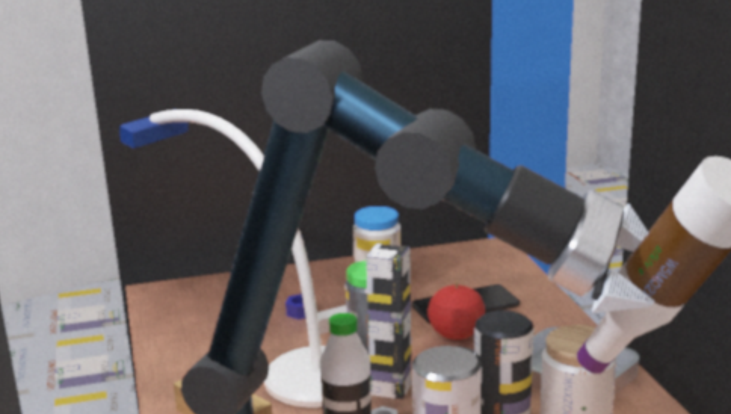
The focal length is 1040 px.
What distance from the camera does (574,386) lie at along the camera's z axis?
110.1 cm

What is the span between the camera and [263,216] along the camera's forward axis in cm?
95.9

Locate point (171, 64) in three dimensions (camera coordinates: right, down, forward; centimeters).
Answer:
(-29.5, -21.7, 160.8)

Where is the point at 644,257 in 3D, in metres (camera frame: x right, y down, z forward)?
(0.227, 0.041, 0.840)

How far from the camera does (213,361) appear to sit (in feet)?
3.421

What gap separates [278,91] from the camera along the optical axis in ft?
2.944

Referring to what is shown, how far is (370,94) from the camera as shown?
886 millimetres

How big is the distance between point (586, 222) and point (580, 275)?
0.043 m

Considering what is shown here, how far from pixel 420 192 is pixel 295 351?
1.769 feet

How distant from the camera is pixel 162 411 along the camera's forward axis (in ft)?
4.069

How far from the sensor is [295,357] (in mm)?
1318

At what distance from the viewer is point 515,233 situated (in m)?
0.849
